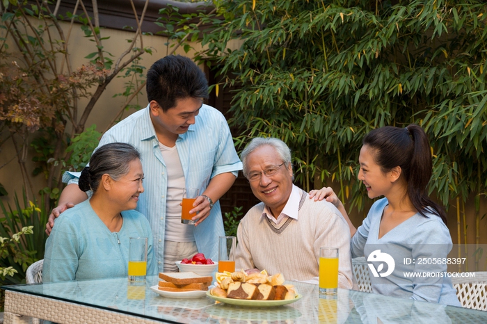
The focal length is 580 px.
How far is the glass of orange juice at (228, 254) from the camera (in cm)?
203.9
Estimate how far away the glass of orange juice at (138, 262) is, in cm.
211.1
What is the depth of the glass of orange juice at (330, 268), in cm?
191.0
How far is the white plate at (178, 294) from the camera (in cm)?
184.3
